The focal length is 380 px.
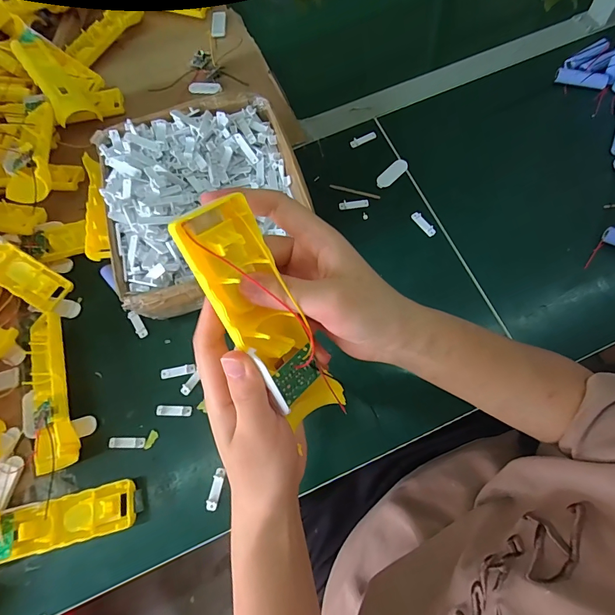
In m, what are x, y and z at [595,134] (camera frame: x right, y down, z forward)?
(0.384, -0.229, 0.445)

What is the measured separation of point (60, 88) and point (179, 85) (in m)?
0.149

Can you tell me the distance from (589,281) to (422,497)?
0.983 ft

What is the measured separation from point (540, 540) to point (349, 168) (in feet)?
1.426

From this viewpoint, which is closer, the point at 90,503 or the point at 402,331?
the point at 402,331

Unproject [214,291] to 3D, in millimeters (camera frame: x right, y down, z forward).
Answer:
(-47, -9, 209)

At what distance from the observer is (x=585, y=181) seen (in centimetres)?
43.1

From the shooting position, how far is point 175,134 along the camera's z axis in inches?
17.56

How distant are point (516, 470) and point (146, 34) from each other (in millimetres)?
792

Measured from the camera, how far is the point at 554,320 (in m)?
0.382

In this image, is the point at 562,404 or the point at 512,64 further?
the point at 512,64

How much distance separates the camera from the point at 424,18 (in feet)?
2.973

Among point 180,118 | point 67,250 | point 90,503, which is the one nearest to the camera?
point 90,503

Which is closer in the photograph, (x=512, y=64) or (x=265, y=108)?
(x=265, y=108)

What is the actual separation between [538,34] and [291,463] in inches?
26.16

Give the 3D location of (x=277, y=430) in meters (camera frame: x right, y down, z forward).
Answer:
(-0.015, 0.071, 0.226)

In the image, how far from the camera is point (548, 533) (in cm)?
24.3

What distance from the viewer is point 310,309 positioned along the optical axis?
0.209 metres

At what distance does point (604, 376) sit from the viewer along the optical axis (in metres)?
0.277

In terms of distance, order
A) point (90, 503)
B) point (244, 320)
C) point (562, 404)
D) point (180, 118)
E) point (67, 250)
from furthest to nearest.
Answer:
point (67, 250) → point (180, 118) → point (90, 503) → point (562, 404) → point (244, 320)

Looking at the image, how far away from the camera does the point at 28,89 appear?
1.980 feet

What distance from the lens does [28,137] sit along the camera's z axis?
514 millimetres

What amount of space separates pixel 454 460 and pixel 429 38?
1.048m
